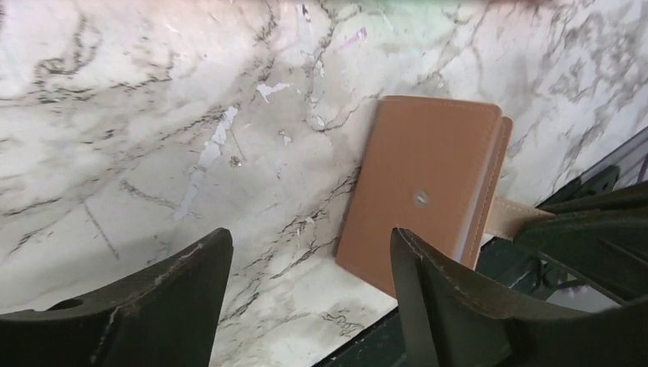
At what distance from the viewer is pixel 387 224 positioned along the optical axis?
0.651ft

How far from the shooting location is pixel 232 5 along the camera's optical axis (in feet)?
0.543

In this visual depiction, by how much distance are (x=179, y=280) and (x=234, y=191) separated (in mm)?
91

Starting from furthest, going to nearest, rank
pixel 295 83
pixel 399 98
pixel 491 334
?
pixel 399 98 → pixel 295 83 → pixel 491 334

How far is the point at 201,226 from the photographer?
0.177m

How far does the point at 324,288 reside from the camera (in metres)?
0.228

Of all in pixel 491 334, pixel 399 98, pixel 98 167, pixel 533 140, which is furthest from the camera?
pixel 533 140

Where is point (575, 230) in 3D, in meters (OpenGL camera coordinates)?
(0.120, -0.023, -0.169)

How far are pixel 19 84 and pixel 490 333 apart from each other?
0.541ft

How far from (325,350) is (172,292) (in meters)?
0.176

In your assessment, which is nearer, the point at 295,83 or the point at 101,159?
the point at 101,159

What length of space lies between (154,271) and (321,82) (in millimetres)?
137

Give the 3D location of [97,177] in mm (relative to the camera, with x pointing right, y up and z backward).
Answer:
(-92, 3, -148)

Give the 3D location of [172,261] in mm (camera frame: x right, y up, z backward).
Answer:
(-44, -22, -105)

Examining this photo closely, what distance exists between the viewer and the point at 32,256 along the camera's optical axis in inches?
5.55

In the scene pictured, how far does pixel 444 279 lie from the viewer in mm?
89

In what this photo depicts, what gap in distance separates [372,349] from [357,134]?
16.2 centimetres

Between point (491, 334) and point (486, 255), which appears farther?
point (486, 255)

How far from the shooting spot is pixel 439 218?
6.92 inches

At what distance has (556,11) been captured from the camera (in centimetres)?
32.0

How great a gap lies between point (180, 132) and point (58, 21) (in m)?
0.057

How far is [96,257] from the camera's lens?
15.4 cm

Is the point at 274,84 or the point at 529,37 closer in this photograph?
the point at 274,84
